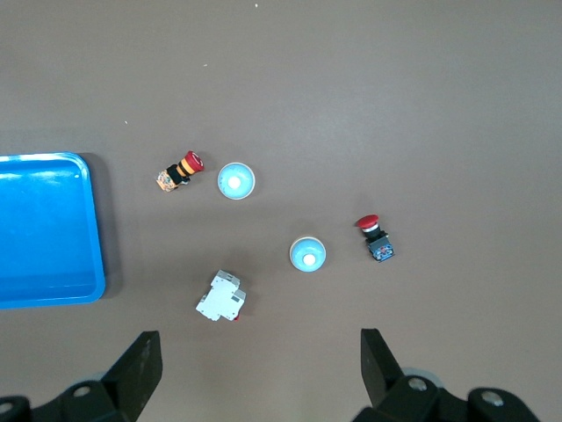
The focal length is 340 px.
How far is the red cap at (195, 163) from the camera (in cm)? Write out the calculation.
Physical size ≈ 3.5 cm
Edges: (188, 153), (201, 170)
Size in pixels = √((201 − 188)² + (170 − 153)²) = 21 px
Depth = focal length × physical size ÷ size in pixels = 340 × 3.5 ÷ 21 = 56.7 cm
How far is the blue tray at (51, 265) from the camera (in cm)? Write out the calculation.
Physical size ≈ 26.0 cm
Edges: (46, 154), (53, 304)
Size in pixels = √((53 − 46)² + (304 − 154)²) = 150 px
Depth = focal length × physical size ÷ size in pixels = 340 × 26.0 ÷ 150 = 58.9 cm
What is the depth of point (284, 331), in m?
0.639
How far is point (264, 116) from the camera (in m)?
0.583
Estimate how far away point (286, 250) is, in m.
0.617
